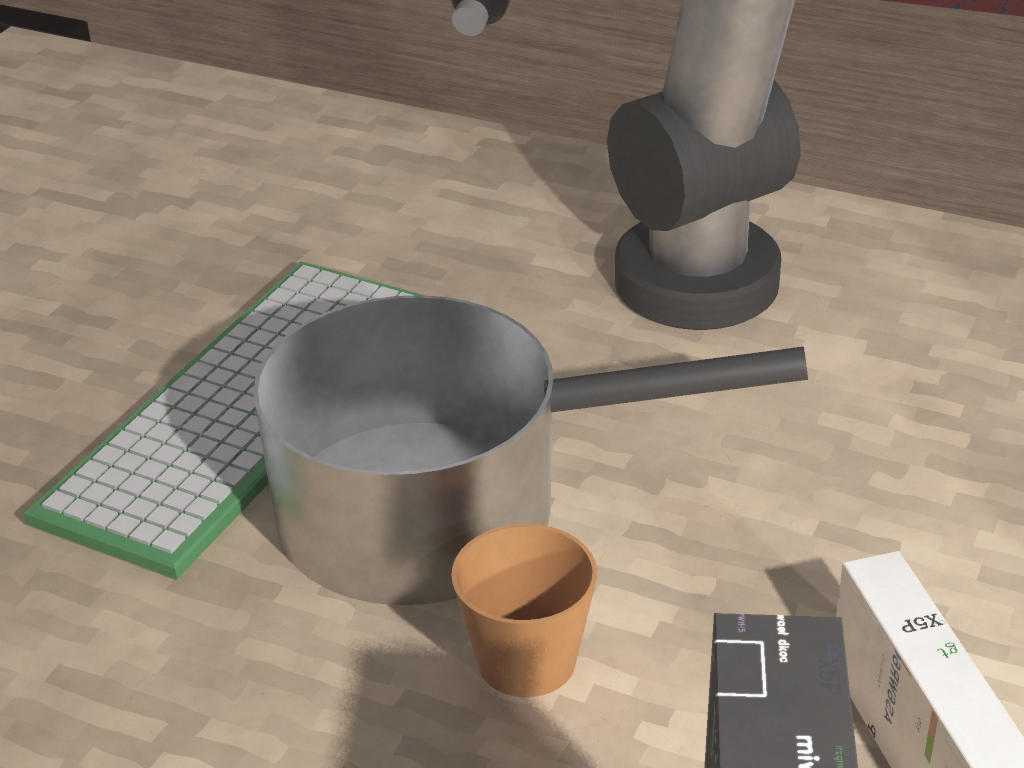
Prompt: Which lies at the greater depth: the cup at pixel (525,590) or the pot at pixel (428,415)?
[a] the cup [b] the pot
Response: b

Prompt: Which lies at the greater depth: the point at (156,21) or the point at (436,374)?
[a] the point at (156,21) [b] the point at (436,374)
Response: a

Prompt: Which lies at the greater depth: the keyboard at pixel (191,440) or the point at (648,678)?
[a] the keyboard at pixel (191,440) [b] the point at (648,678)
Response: a

